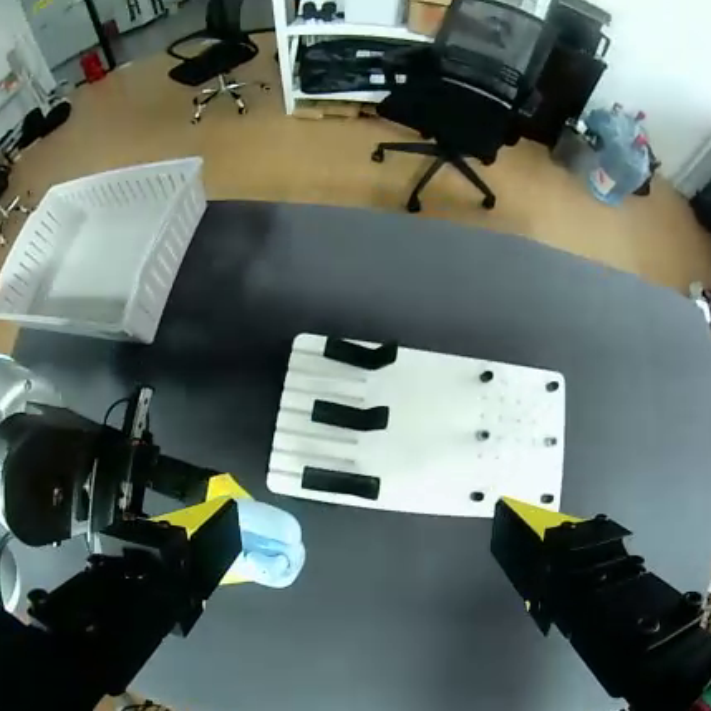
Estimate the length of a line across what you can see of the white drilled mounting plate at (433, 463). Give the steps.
Physical size ≈ 15.7 cm
Edges: (410, 510), (433, 353)
Size in the image = sqrt((433 - 410)^2 + (510 - 353)^2) = 159 px
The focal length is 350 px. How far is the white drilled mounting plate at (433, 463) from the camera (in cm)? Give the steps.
Depth = focal length * physical size / size in the image = 350 * 15.7 / 159 = 34.6 cm
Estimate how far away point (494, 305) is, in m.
0.38
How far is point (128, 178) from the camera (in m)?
0.34
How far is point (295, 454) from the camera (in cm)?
32.0
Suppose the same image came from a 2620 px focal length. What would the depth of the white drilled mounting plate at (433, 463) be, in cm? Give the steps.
Depth = focal length * physical size / size in the image = 2620 * 15.7 / 159 = 258.7 cm
